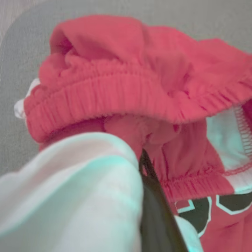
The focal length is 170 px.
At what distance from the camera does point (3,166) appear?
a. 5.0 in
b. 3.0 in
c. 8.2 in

c

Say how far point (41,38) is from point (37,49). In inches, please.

0.9 in

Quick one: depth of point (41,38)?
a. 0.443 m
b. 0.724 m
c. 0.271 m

c

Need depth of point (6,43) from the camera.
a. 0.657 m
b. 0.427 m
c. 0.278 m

c

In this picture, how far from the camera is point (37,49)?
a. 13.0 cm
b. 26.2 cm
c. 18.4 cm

b

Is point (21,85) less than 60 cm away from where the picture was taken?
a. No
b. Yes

b

